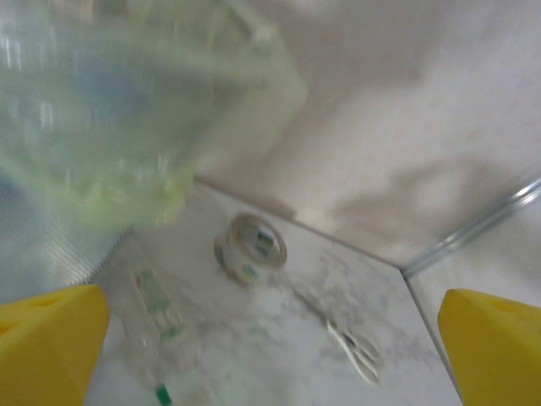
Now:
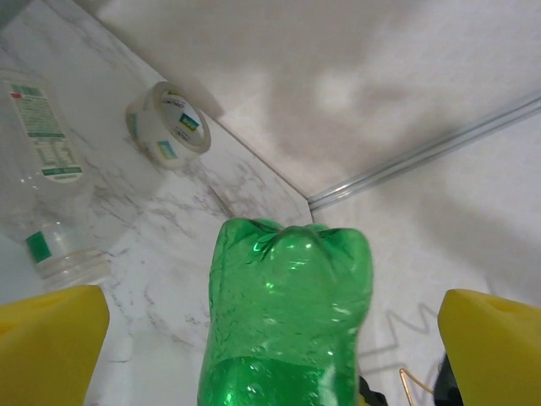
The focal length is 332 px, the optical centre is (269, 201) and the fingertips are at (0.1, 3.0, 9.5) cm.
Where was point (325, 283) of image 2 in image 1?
out of view
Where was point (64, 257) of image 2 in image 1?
[182, 403]
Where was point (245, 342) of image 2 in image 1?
out of view
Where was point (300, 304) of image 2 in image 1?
out of view
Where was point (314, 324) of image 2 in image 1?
out of view
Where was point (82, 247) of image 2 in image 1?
[194, 389]
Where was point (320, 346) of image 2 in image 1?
out of view
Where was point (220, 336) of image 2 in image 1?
out of view
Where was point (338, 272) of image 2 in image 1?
out of view
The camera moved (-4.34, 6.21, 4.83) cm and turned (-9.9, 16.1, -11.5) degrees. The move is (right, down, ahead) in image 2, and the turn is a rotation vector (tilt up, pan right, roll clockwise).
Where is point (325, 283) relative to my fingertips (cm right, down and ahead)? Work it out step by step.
Match in image 1: out of view, so can't triangulate
Estimated depth ≈ 12.7 cm
Right of the camera = (x − centre x) × depth / focal length = (325 − 269) × 12.7 / 332 = 2.1 cm
Down from the camera = (y − centre y) × depth / focal length = (283 − 201) × 12.7 / 332 = 3.1 cm
Offset = (right, down, depth) − fingertips = (2.1, 3.1, 12.7) − (0.1, 3.0, 9.5) = (2.0, 0.1, 3.2) cm
Between the fingers? no
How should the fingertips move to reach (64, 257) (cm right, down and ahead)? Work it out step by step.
Match in image 1: (182, 403)
Lens distortion: small
With the camera's turn undone = (182, 403) rotated by (9.9, -16.1, 11.5) degrees = (48, 321)
Parallax in y = 321 − 257 = 64 px
Pixels from centre = 321 − 201 = 120 px
Depth = (focal length × move down − pixels from centre × move ahead) / parallax = (332 × 6.21 − 120 × 4.83) / 64 = (2061.72 − 579.6) / 64 = 1482.12 / 64 = 23.2 cm
Right of the camera = (x − centre x) × depth / focal length = (64 − 269) × 23.2 / 332 = -14.3 cm
Down from the camera = (y − centre y) × depth / focal length = (257 − 201) × 23.2 / 332 = 3.9 cm
Offset = (right, down, depth) − fingertips = (-14.3, 3.9, 23.2) − (0.1, 3.0, 9.5) = (-14.4, 0.9, 13.7) cm
Between the fingers? no
